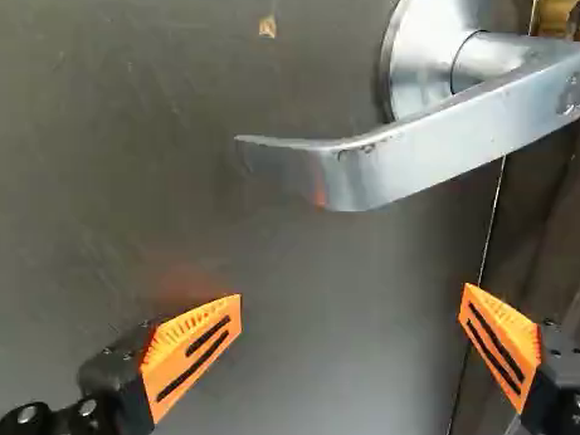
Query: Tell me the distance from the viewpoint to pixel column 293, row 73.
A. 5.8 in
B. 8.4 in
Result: A
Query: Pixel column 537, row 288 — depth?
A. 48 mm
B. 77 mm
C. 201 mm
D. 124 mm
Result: C
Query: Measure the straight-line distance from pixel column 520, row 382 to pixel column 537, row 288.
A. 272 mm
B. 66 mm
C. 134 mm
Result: C
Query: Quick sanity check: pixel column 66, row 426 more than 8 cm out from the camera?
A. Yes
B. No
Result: A
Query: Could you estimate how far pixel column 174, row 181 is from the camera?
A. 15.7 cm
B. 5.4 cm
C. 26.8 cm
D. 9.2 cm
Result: A
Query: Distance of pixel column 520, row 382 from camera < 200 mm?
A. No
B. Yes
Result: B
